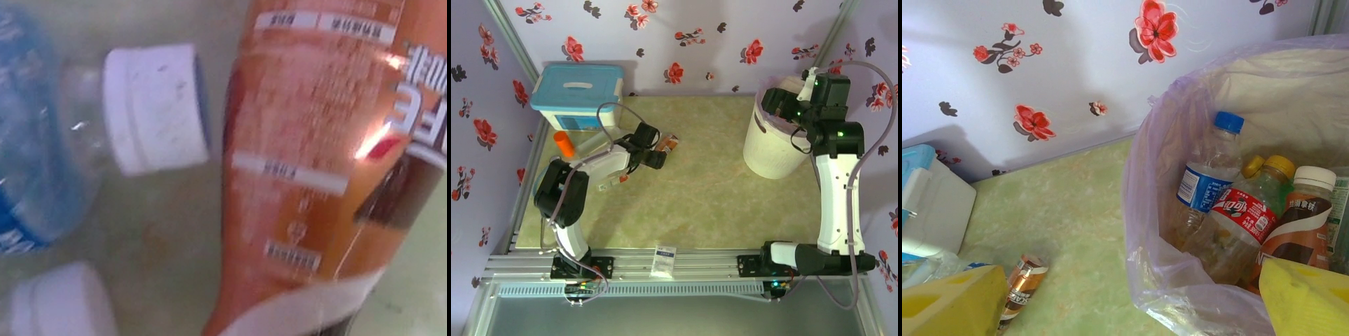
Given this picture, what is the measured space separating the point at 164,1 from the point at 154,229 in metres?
0.074

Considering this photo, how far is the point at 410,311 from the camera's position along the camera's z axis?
148 millimetres

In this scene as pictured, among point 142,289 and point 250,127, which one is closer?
point 250,127

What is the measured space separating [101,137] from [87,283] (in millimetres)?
41

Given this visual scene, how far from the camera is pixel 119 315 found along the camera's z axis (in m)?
0.157

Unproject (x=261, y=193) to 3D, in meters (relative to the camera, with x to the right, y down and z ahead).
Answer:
(0.008, 0.006, 0.115)

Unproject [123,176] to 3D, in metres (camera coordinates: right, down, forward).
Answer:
(-0.031, 0.003, 0.166)

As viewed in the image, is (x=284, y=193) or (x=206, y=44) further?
(x=206, y=44)

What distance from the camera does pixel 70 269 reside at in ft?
0.454

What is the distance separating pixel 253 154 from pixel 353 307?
42 mm

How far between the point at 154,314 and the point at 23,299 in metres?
0.041

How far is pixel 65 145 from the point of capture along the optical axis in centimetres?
12.4

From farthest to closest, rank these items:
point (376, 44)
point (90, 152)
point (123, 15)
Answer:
point (123, 15) → point (90, 152) → point (376, 44)

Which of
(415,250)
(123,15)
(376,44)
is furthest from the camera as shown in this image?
(123,15)

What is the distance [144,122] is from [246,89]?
2.4 cm

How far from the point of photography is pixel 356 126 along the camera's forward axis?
105 millimetres

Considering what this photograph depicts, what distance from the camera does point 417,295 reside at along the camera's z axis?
0.149 meters

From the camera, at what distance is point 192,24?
0.566 feet

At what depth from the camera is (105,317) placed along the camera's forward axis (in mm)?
141

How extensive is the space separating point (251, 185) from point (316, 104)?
0.023m

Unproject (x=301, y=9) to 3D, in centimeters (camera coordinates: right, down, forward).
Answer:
(1.6, -3.3, 11.1)

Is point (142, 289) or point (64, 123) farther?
point (142, 289)

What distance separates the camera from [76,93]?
0.403 ft
